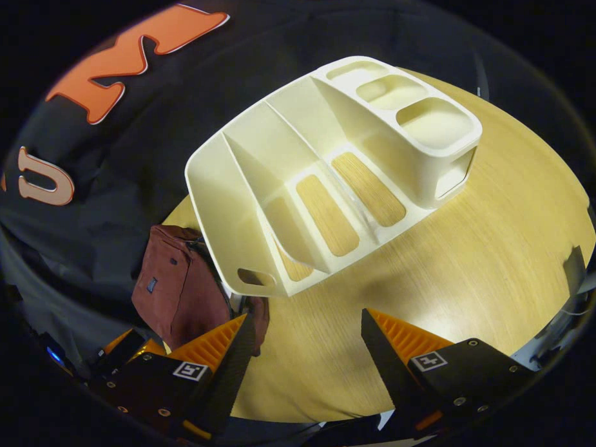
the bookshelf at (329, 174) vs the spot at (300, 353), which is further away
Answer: The bookshelf at (329, 174) is further.
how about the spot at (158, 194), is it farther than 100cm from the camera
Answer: no
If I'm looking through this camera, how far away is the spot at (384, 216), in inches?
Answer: It's 11.8in away.
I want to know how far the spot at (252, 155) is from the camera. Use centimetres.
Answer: The camera is 32.5cm from the spot at (252, 155).
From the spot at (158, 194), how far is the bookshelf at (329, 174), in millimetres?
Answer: That's roughly 514mm.
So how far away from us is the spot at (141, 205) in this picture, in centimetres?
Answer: About 52.0cm from the camera.
